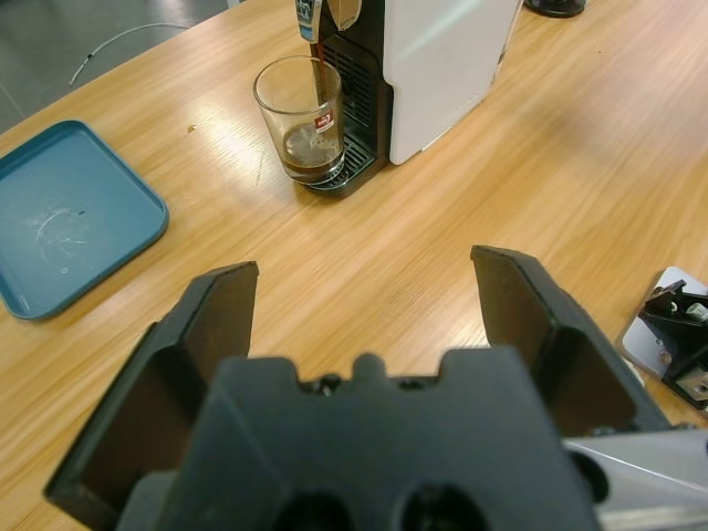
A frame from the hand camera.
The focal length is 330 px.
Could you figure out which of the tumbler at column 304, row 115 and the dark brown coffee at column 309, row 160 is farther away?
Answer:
The dark brown coffee.
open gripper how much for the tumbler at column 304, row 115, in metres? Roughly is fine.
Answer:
0.07 m.
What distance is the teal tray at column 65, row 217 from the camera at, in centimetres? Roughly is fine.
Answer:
34 cm.
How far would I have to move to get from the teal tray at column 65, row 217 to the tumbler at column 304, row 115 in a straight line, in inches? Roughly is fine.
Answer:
11 in.
